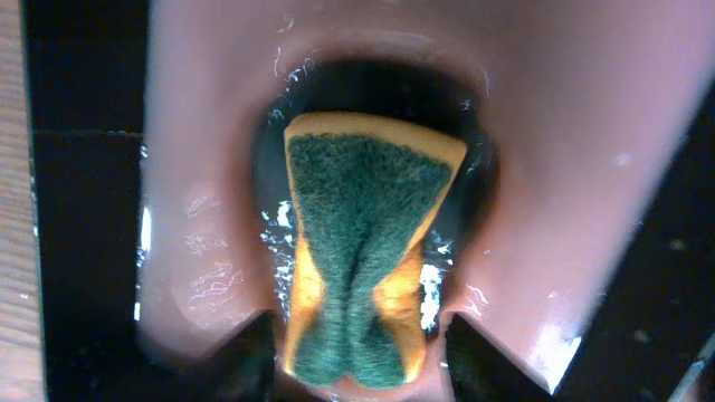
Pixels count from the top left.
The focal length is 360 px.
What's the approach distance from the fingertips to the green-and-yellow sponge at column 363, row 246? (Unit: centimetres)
1.4 centimetres
